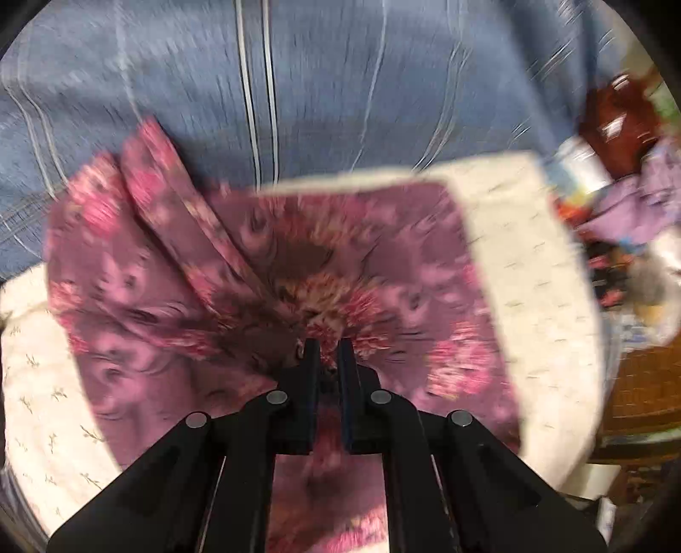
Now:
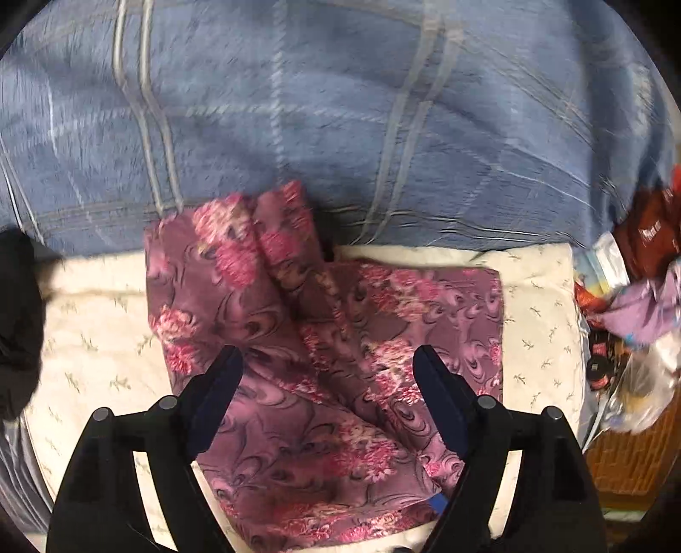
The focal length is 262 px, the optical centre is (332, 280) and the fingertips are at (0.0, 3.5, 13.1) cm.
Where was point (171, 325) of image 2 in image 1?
[58, 299]
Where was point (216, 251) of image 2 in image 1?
[84, 208]
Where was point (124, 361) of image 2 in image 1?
[58, 370]
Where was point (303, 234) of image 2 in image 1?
[167, 168]
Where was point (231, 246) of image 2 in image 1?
[97, 198]
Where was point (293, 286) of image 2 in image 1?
[162, 224]
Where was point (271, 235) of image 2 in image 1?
[136, 178]
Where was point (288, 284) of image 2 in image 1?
[157, 224]
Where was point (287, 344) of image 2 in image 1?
[174, 298]
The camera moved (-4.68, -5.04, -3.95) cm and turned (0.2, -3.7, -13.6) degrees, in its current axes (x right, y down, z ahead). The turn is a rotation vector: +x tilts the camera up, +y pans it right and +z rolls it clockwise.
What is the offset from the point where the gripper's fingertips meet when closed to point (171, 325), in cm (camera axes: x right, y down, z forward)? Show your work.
Same point in image 1: (58, 299)
Lens distortion: too large to triangulate
Estimated depth: about 14.5 cm
Right of the camera: about -10.5 cm
Down from the camera: about 2.9 cm
From the fingertips = (right, down, depth) - fingertips = (-10.5, 2.9, 14.5) - (0.0, 3.5, 13.1) = (-10.5, -0.6, 1.4) cm
Would closing now pinch that exact spot? no
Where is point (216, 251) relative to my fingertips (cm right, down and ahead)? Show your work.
Same point in image 1: (84, 208)
Lens distortion: too large to triangulate
Estimated depth: about 15.7 cm
Right of the camera: about -7.5 cm
Down from the camera: about -1.9 cm
From the fingertips = (right, down, depth) - fingertips = (-7.5, -1.9, 15.7) - (0.0, 3.5, 13.1) = (-7.5, -5.4, 2.6) cm
Would closing now pinch that exact spot? no
